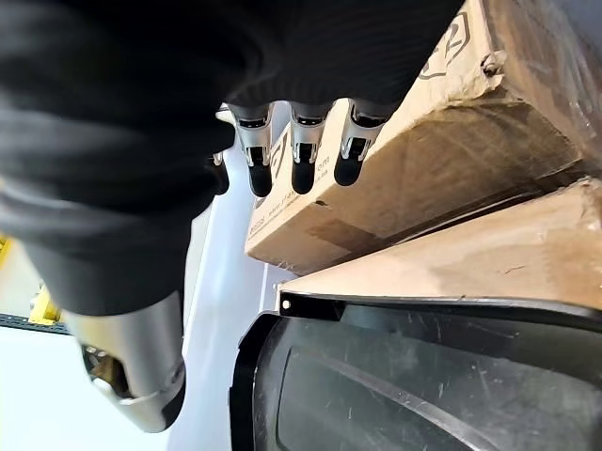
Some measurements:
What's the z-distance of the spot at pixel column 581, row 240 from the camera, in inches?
Measured from the camera, the spot at pixel column 581, row 240 is 4.4 in away.
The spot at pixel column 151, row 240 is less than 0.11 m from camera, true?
yes
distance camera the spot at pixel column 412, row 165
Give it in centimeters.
The z-distance from the camera to the spot at pixel column 412, row 165 is 19.9 cm.
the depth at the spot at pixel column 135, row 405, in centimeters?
In camera coordinates, the spot at pixel column 135, row 405 has a depth of 7.9 cm.
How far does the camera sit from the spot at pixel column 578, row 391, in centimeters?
The spot at pixel column 578, row 391 is at a depth of 10.8 cm.
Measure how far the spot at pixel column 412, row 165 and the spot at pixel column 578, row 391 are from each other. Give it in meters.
The real-world distance between the spot at pixel column 412, row 165 and the spot at pixel column 578, row 391 is approximately 0.141 m.
